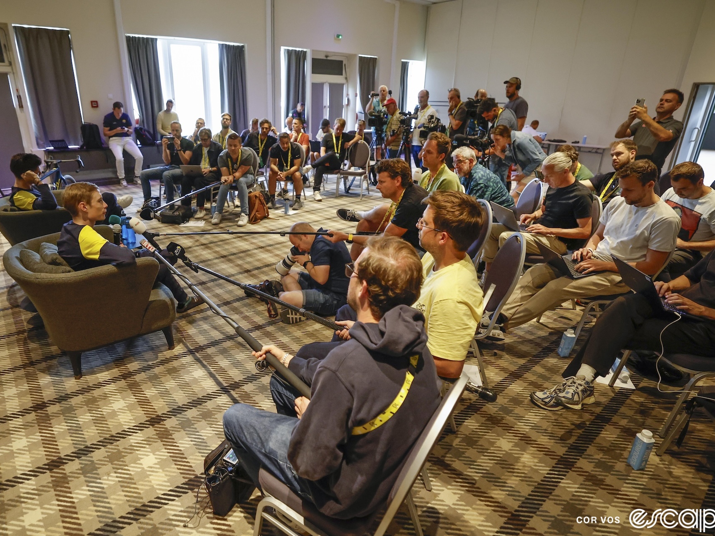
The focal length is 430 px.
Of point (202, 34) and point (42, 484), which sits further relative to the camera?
point (202, 34)

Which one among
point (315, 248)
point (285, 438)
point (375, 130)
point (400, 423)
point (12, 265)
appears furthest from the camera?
point (375, 130)

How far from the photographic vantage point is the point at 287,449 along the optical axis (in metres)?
1.18

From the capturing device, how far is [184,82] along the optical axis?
868 cm

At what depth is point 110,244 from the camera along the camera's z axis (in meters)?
2.35

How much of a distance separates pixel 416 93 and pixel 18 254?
11.9 meters

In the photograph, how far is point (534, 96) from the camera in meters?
9.81

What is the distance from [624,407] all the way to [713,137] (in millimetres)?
8261

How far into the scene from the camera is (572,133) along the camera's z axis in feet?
30.5

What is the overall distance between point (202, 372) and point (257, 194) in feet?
11.9

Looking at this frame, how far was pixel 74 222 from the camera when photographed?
245cm

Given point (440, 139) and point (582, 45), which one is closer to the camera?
point (440, 139)

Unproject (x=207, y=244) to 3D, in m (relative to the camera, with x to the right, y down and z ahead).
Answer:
(-1.76, -0.27, 4.93)

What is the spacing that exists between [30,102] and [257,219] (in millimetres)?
4794

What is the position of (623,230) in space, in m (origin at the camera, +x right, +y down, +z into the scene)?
(1.67, -0.24, 2.76)

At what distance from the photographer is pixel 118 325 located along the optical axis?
2.50 m

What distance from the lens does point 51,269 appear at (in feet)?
7.32

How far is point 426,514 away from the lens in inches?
68.9

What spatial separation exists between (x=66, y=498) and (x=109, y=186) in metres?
6.93

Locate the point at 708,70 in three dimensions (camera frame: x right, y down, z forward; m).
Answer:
(5.85, -3.30, 7.36)

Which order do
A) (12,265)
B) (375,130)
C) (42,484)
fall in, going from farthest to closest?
(375,130) → (12,265) → (42,484)

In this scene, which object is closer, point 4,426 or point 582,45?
point 4,426

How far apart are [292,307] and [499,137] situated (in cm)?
330
